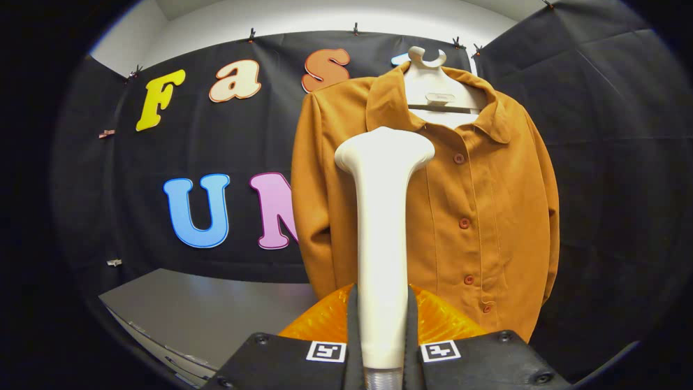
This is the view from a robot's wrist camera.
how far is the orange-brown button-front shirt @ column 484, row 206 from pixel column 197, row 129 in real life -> 99.6 cm
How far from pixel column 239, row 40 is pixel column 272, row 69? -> 32.5 cm
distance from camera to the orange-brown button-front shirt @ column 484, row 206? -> 28.7 cm
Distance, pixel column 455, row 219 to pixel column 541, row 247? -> 19.9 cm
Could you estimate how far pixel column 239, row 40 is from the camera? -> 77.7 cm
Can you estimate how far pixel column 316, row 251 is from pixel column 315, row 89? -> 81.0 cm
